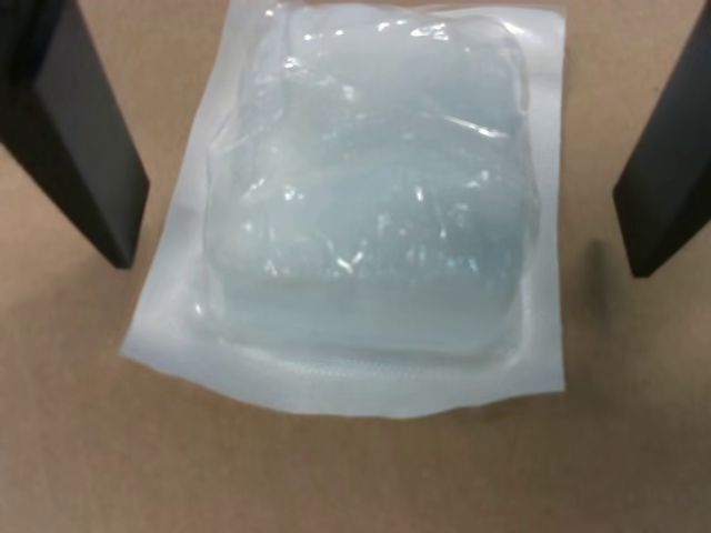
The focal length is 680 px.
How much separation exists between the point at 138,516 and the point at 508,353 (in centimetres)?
6.4

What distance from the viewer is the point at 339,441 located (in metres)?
0.111

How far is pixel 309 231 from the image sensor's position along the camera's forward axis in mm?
101

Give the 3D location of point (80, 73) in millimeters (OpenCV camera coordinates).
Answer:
(-36, -25, 91)

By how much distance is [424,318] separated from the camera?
0.345 ft

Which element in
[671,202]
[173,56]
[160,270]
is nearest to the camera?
[671,202]

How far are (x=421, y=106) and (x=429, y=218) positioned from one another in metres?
0.018

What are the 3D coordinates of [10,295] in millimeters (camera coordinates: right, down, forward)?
(-61, 5, 121)

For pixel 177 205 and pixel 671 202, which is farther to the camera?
pixel 177 205

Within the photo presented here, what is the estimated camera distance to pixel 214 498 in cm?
10.7

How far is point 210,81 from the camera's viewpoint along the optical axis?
13.9 centimetres

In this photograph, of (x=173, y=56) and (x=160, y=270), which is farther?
(x=173, y=56)

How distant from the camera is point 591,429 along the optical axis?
11.3 centimetres

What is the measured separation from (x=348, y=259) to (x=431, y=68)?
0.033 metres

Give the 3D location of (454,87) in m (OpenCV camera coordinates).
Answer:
(0.015, -0.027, 0.105)

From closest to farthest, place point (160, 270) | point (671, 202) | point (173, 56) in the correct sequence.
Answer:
point (671, 202)
point (160, 270)
point (173, 56)

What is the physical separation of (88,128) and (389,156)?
42 mm

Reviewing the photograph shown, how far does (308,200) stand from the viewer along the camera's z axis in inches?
4.02

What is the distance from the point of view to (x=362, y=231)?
10.0cm

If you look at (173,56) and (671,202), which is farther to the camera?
(173,56)

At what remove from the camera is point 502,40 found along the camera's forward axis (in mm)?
111

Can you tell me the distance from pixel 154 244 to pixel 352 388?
0.045m
